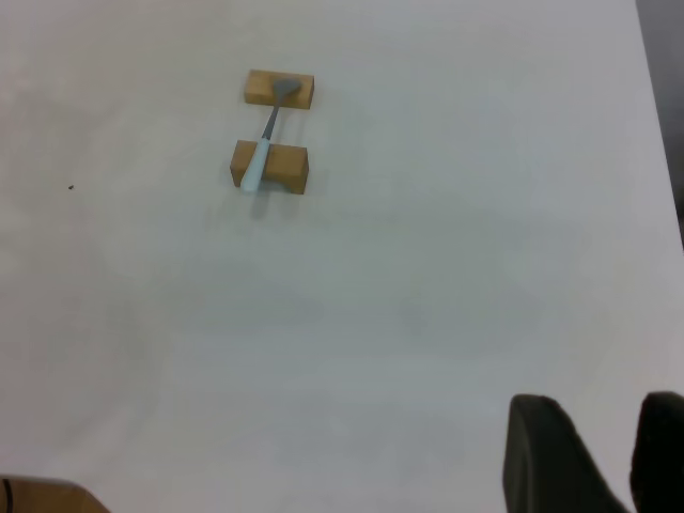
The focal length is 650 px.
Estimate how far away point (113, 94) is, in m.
0.627
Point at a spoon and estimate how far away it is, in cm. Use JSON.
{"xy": [285, 86], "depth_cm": 61.1}
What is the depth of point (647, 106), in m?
0.610
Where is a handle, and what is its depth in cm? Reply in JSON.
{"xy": [250, 182], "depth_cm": 54.3}
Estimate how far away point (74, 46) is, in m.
0.659
